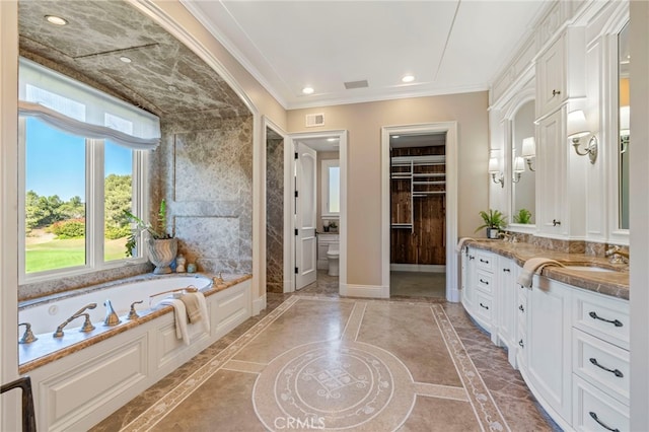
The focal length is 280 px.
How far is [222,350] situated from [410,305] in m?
2.39

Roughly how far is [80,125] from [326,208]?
440 centimetres

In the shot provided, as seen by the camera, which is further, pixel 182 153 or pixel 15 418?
pixel 182 153

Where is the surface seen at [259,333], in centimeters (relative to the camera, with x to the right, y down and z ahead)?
(-67, 120, 283)

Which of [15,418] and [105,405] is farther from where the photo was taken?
[105,405]

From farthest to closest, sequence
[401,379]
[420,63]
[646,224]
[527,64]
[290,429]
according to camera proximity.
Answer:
1. [420,63]
2. [527,64]
3. [401,379]
4. [290,429]
5. [646,224]

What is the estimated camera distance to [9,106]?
3.59 feet

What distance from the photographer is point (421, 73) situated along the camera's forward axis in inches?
136

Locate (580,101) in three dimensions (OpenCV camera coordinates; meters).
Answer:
(1.90, -0.85, 2.05)

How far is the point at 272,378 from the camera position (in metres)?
2.02

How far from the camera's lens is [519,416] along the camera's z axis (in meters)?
1.65

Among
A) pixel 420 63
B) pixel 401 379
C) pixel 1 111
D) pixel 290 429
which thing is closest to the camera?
pixel 1 111

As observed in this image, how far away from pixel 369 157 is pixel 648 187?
11.3 ft

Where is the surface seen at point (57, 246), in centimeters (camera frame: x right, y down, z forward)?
(-243, 28, 250)

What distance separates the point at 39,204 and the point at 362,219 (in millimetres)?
3490

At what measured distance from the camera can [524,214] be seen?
9.66 feet

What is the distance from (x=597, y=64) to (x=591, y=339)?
1943 mm

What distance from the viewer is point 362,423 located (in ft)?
5.23

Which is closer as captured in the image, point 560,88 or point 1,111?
point 1,111

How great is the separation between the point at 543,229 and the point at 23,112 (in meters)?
4.34

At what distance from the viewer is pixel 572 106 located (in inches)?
81.1

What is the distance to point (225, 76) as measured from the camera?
275cm

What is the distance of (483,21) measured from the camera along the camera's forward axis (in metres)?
2.54
